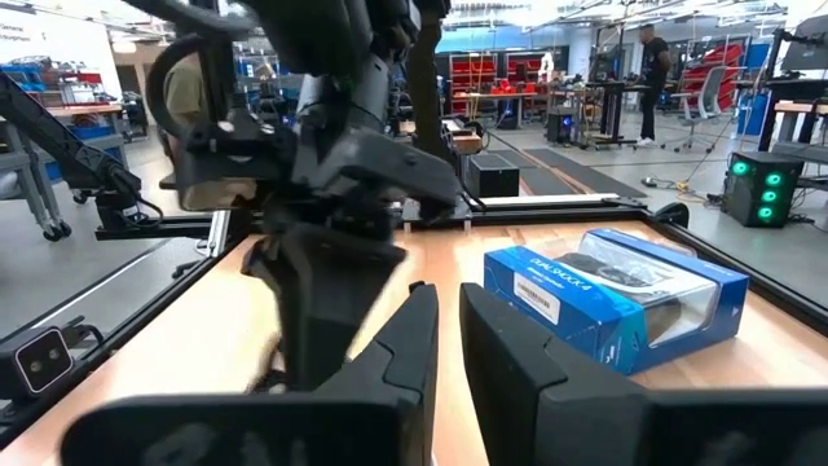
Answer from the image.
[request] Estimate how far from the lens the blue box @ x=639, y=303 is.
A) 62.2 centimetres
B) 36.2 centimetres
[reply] B)
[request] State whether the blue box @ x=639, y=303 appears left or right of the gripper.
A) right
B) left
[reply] A)
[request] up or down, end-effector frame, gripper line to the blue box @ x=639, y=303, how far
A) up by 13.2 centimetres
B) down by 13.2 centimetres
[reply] B)
